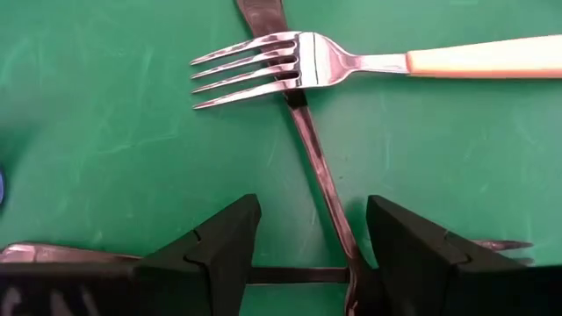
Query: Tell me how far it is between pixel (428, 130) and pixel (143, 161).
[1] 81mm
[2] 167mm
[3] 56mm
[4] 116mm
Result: 4
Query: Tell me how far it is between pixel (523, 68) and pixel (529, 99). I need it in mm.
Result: 19mm
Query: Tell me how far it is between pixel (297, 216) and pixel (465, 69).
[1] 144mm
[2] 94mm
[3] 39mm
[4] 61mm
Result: 2
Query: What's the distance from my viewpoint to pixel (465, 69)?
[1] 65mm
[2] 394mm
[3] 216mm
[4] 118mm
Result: 4
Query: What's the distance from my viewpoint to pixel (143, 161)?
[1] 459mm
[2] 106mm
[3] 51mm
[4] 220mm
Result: 2
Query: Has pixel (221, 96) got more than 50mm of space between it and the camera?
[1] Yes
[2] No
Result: 1
